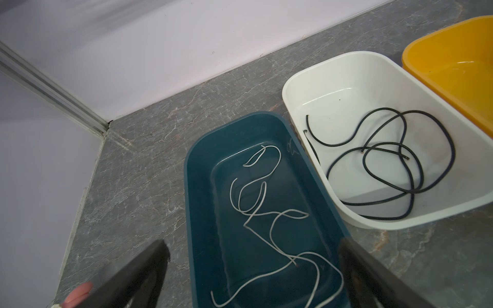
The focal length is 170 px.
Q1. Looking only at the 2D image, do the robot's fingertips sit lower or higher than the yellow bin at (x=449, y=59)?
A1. lower

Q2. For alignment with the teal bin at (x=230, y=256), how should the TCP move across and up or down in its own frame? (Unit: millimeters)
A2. 25 to the left, then 139 down

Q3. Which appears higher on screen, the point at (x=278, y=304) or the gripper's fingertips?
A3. the gripper's fingertips

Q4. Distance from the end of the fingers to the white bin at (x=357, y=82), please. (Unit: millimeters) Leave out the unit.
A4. 333

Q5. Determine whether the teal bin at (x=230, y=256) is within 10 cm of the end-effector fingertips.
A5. no

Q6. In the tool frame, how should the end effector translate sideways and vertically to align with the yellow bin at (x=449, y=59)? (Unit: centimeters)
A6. 33.5 to the right, then 8.7 up

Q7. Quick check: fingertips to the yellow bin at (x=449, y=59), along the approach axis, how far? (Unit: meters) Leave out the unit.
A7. 0.255

